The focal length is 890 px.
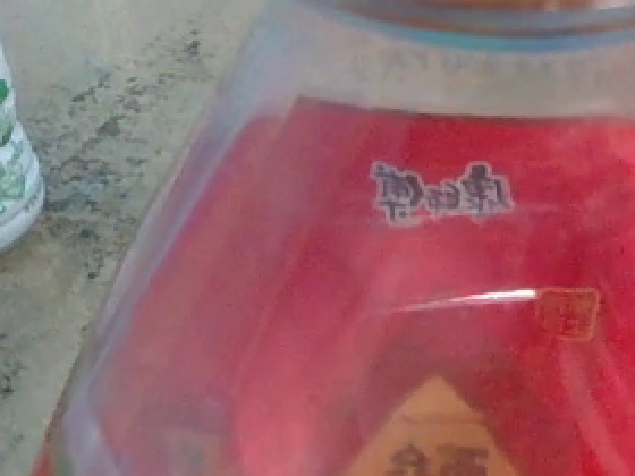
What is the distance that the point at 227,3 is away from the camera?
516 mm

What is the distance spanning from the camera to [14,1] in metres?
0.53

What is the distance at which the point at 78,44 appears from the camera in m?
0.48

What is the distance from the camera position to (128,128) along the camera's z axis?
41.4cm

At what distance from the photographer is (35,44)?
48.5 centimetres

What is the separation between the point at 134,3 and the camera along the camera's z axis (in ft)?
1.71

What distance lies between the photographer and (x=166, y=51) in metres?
0.47

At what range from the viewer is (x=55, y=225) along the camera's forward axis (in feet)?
1.18
